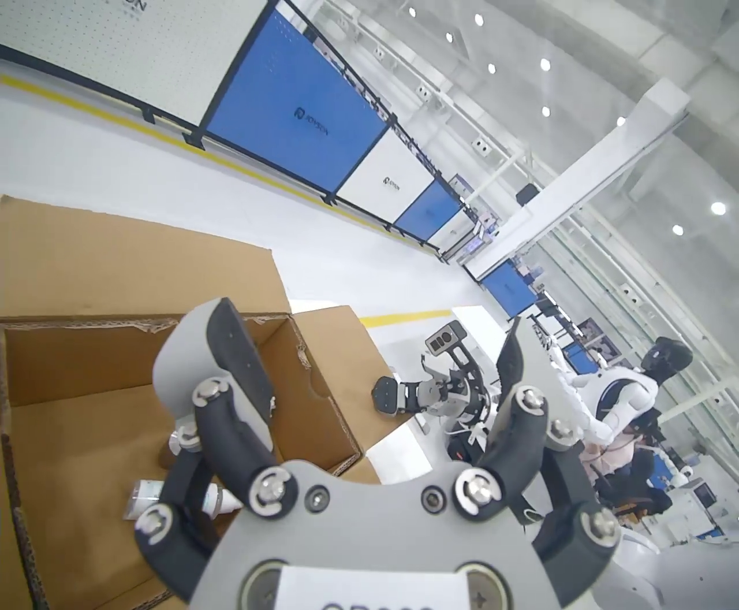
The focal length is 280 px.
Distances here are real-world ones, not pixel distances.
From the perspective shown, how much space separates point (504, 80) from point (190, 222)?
6711 mm

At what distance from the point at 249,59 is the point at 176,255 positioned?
2313mm

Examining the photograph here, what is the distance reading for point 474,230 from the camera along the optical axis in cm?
601.4

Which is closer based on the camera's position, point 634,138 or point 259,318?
point 259,318

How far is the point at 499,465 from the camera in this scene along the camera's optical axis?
0.065m

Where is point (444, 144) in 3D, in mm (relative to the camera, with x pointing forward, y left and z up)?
(5838, -1481, 3450)

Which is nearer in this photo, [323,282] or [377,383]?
[377,383]

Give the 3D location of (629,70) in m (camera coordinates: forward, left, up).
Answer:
(3.429, -3.627, 3.349)

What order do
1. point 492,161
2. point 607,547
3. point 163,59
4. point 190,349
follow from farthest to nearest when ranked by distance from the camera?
point 492,161 → point 163,59 → point 190,349 → point 607,547

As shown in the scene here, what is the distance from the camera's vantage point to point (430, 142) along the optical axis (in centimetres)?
583.8

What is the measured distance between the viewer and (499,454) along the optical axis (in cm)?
6.9

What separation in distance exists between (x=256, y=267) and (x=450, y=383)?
334mm

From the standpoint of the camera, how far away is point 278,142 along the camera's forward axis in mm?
2459

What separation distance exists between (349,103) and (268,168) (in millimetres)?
1035

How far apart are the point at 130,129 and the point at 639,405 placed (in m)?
3.348

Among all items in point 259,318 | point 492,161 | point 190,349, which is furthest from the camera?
point 492,161

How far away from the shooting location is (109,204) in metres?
1.203

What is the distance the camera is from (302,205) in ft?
9.275

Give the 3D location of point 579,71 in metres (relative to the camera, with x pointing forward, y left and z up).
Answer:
(4.071, -3.310, 3.782)

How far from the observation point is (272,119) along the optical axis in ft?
7.382

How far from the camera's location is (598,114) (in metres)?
4.434

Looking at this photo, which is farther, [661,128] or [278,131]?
[661,128]

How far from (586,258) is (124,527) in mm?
7627
